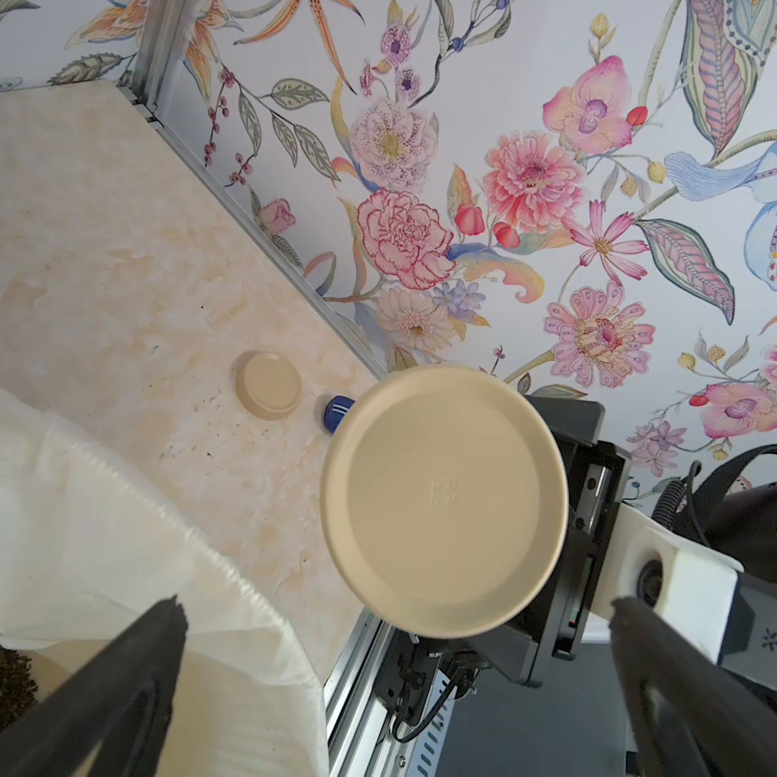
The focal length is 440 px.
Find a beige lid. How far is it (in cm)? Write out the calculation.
Pixel: (443, 484)
Edges: (320, 501), (566, 501)
Size in the image = 566 - 320 = 246 px
Physical size ≈ 7.6 cm
Distance = focal length · physical size / size in the image = 440 · 7.6 / 246 = 13.6 cm
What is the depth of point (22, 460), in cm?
16.3
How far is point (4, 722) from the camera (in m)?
0.305
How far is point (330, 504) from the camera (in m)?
0.136
